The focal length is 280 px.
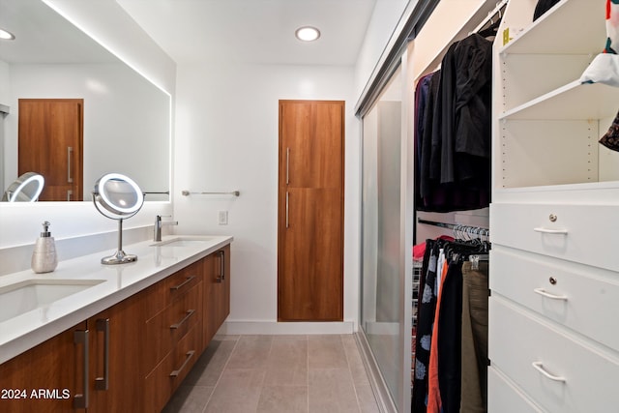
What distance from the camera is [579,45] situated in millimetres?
783

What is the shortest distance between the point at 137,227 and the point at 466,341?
2.20 meters

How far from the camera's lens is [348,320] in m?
2.68

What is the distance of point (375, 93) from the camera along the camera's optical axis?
6.63ft

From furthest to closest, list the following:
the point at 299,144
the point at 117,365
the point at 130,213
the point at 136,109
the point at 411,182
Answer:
1. the point at 299,144
2. the point at 136,109
3. the point at 130,213
4. the point at 411,182
5. the point at 117,365

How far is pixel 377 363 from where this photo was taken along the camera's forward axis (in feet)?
6.29

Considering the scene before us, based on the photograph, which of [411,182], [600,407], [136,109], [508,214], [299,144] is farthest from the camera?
[299,144]

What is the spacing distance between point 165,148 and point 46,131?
114 centimetres

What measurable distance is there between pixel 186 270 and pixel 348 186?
5.34 ft

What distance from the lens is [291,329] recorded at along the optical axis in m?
2.65

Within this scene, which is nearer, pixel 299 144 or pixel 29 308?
pixel 29 308

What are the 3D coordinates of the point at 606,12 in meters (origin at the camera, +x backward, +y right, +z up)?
(-0.54, 0.57, 0.37)

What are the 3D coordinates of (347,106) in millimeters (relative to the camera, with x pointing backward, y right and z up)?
(-2693, 365, 952)

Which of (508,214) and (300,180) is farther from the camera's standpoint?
(300,180)

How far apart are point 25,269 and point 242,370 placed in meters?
1.44

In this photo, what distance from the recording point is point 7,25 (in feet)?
3.96

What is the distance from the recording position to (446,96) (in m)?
1.10

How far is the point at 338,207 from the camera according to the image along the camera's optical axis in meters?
2.69

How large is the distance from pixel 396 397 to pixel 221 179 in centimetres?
217

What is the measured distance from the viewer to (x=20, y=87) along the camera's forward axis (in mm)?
1289

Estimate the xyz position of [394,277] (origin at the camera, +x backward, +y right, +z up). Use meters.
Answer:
(-1.62, 0.49, -0.41)

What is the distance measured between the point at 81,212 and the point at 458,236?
2.08 meters

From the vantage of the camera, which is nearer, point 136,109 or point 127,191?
point 127,191
